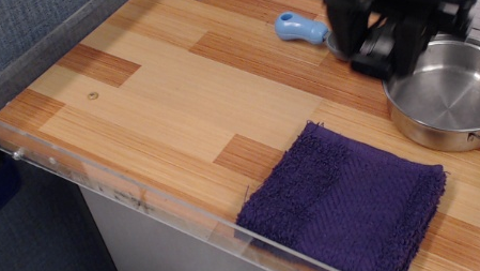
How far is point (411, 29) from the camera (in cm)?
35.2
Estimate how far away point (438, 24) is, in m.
0.353
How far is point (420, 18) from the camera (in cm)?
34.7
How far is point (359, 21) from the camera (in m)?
0.393
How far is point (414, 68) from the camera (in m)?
0.378
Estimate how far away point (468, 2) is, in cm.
33.2
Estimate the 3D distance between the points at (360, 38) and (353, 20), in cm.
2.5
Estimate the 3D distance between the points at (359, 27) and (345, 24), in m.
0.024
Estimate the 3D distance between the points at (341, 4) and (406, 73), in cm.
5.8
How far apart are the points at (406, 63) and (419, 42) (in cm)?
2.3
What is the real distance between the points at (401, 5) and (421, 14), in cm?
1.6
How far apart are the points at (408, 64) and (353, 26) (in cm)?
4.0
